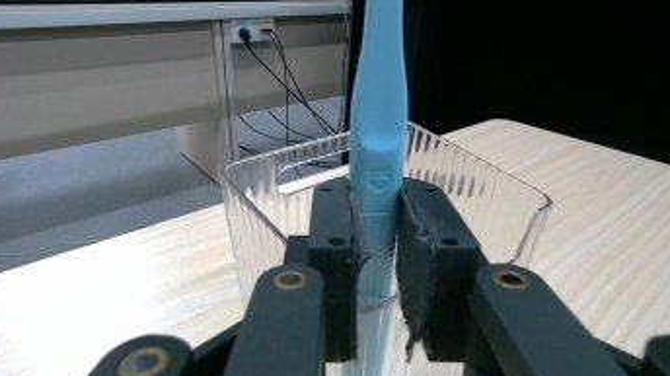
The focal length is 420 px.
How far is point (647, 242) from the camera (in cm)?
33.7
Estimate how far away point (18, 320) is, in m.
0.24
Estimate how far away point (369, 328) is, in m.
0.10
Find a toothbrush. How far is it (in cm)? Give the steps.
Position in the image: (378, 90)
Opposite edges: (350, 175), (401, 177)
Size in pixels = sqrt((401 - 350)^2 + (177 - 175)^2) = 51 px
Actual size: about 1.2 cm
Depth = focal length * actual size / size in pixels = 420 * 1.2 / 51 = 9.9 cm
